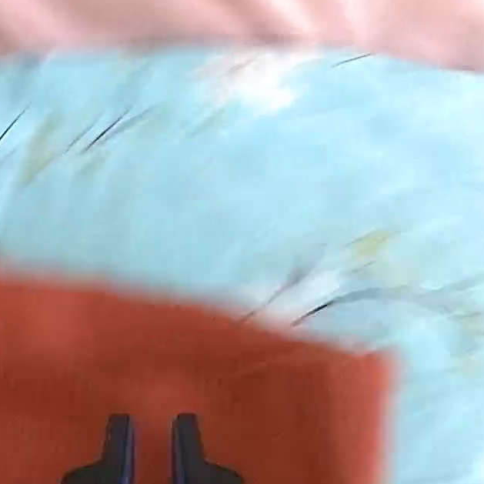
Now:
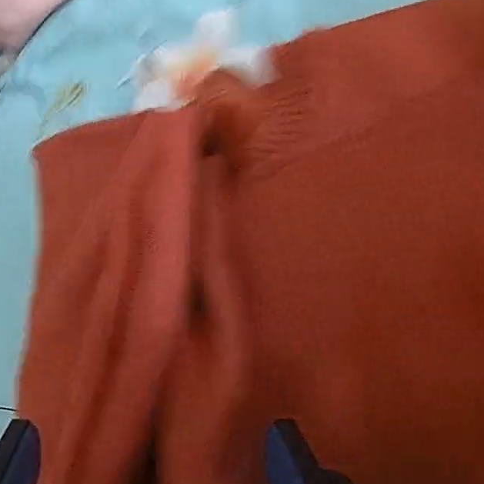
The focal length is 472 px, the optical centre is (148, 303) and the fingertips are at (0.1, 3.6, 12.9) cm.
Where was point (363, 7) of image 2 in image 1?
[51, 246]
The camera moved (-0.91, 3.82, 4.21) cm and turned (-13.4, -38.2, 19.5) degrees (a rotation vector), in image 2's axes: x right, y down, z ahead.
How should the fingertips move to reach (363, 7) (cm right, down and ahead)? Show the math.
In image 1: (51, 246)
Lens distortion: too large to triangulate
Depth by eye: about 15.6 cm
Right of the camera: about 9.1 cm
Down from the camera: about -12.6 cm
From the fingertips = (right, down, depth) - fingertips = (9.1, -12.6, 15.6) - (0.1, 3.6, 12.9) = (9.0, -16.2, 2.7) cm
Would closing now pinch that exact spot? no
